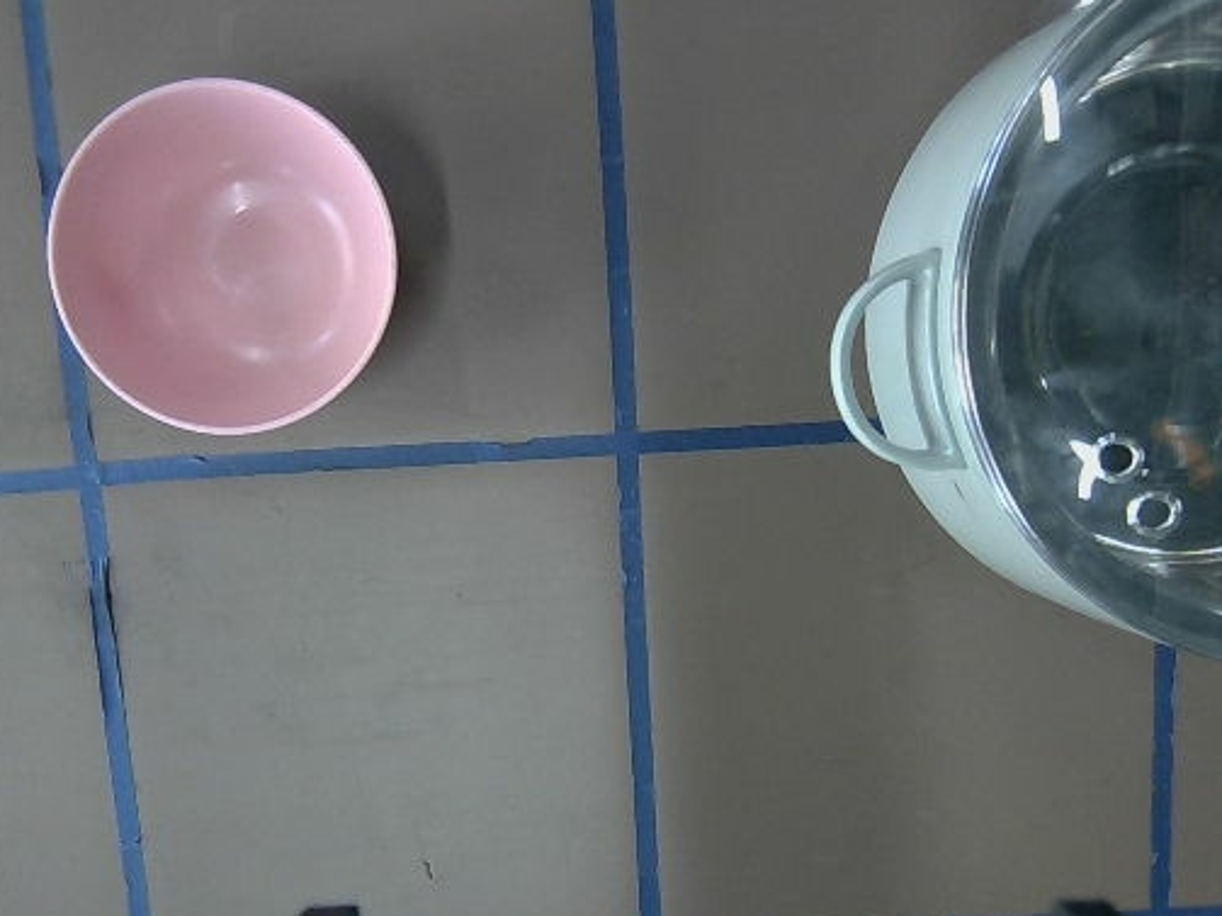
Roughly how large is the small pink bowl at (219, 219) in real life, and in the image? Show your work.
Real span ~ 13.3 cm
Edges: (222, 81), (222, 433)
Span in pixels = 433 - 81 = 352 px
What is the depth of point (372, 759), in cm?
51.6
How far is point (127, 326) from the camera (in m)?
0.46
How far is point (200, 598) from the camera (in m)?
0.51
